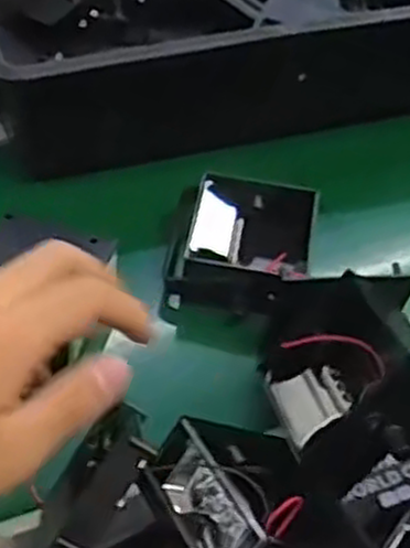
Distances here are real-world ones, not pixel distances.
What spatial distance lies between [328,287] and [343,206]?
0.579ft

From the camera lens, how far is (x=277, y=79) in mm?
641

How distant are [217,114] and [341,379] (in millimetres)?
257

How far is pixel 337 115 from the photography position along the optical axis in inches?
27.86

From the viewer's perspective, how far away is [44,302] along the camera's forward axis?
34.5cm

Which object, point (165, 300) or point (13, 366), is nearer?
point (13, 366)

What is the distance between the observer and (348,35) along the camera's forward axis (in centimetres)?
64.3

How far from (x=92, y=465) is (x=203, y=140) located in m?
0.299

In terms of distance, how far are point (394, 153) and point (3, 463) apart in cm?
48.2

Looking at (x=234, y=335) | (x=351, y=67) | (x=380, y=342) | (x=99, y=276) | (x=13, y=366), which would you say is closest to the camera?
(x=13, y=366)

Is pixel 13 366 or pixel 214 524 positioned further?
pixel 214 524

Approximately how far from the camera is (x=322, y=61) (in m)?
0.653

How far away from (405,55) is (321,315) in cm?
29.0

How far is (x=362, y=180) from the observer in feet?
2.227

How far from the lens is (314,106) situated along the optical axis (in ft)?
2.254

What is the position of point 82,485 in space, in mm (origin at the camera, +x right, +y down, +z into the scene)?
(-67, 115, 445)

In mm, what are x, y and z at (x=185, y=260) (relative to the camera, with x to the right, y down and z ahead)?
(-13, -8, 548)

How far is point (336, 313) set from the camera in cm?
48.4

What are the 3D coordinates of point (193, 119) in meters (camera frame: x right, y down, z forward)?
(-0.009, -0.113, 0.654)

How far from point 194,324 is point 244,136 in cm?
17.4

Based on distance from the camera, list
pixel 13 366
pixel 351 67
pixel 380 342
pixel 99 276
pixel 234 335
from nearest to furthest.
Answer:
pixel 13 366, pixel 99 276, pixel 380 342, pixel 234 335, pixel 351 67

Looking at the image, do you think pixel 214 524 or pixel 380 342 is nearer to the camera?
pixel 214 524

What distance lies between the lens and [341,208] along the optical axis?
0.649 metres
